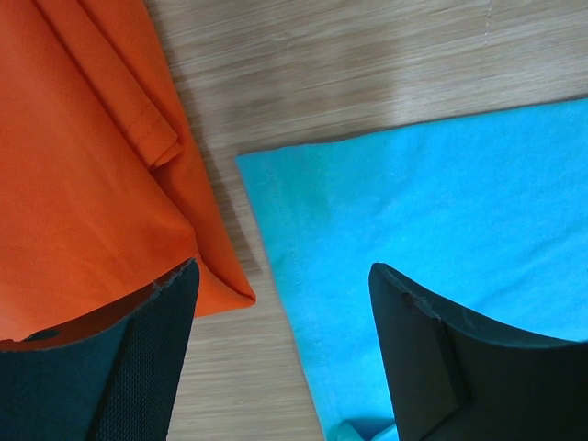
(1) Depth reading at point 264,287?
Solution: 0.212 m
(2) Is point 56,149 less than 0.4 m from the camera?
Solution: yes
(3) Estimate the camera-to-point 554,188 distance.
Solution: 0.167 m
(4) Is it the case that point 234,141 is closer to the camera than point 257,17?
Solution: no
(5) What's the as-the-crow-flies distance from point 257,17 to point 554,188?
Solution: 0.154 m
